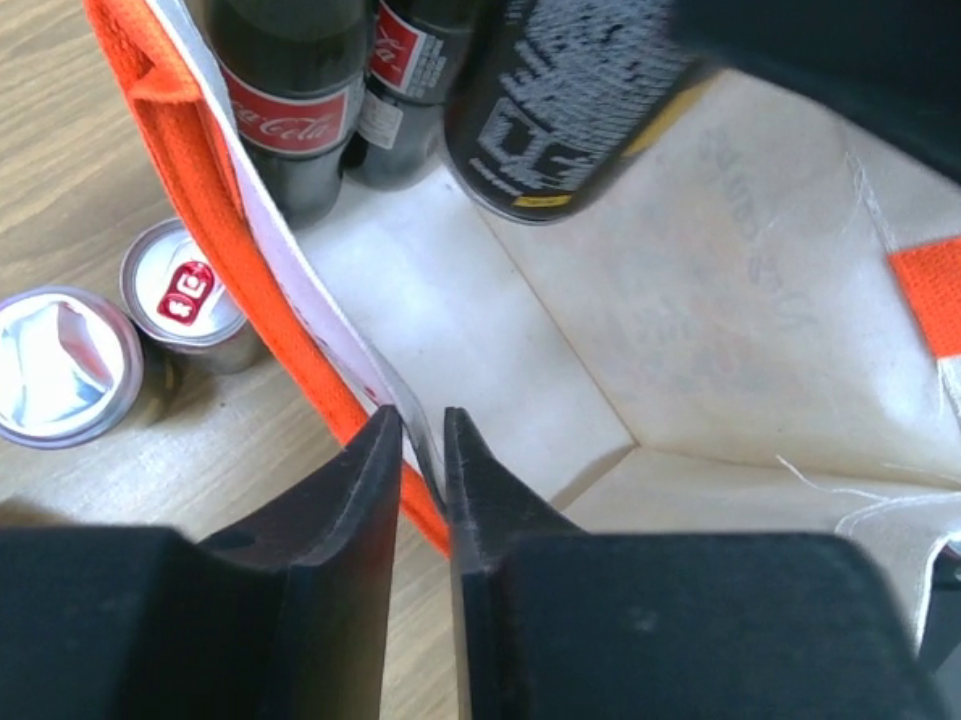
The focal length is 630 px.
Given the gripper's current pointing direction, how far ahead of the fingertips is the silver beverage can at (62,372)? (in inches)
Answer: To be level with the silver beverage can at (62,372), the gripper must still advance 1.8 inches.
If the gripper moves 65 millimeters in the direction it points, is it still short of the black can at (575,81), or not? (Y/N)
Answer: N.
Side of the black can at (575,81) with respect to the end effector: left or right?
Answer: The lateral correction needed for the black can at (575,81) is to the right.
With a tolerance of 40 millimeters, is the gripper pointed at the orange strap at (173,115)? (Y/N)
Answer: N.
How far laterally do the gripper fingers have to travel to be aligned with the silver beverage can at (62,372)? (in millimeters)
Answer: The left-right offset of the silver beverage can at (62,372) with respect to the end effector is 124 millimeters to the left.
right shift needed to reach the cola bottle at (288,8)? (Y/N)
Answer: N.
